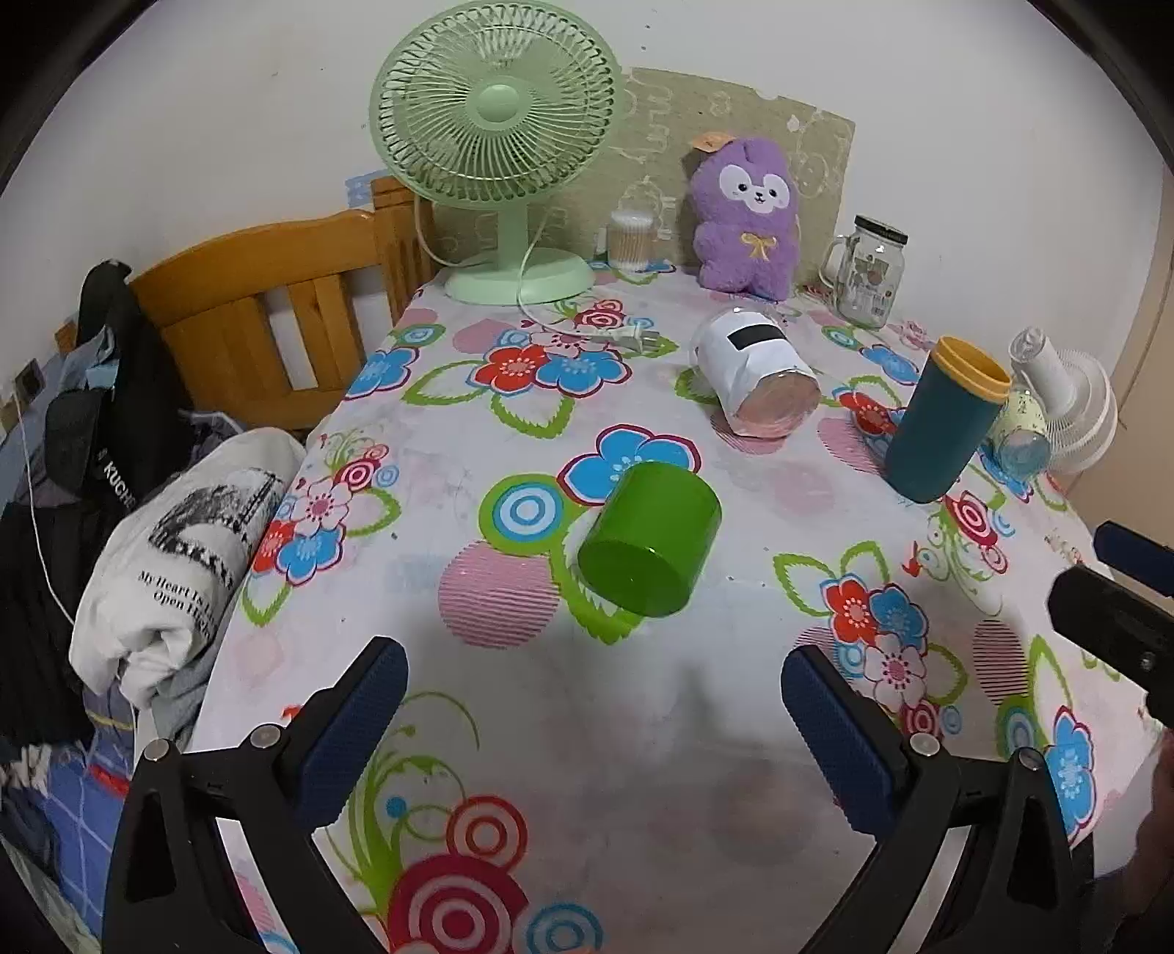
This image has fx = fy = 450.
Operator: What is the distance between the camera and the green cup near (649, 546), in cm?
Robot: Around 16.6 cm.
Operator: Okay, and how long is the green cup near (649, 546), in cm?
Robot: 6.7 cm or so.
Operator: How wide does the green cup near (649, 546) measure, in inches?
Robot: Approximately 1.9 in.
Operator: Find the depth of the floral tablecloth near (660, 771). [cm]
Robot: 15.2 cm, roughly.
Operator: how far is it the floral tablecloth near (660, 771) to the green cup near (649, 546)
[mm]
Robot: Straight line: 88 mm.
